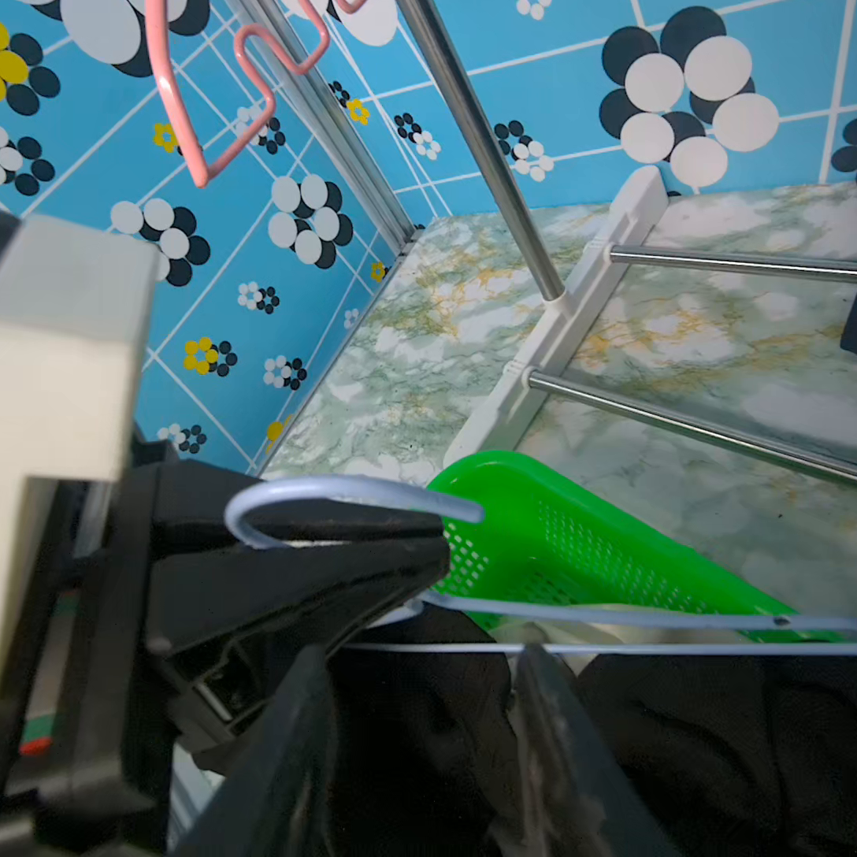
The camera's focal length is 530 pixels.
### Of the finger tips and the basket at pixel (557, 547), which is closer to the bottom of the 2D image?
The finger tips

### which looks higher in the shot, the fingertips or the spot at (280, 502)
The spot at (280, 502)

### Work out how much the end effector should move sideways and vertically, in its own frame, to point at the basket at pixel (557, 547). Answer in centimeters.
10.9 cm to the right and 19.1 cm down

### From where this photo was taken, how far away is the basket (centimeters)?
Roughly 38.7 cm

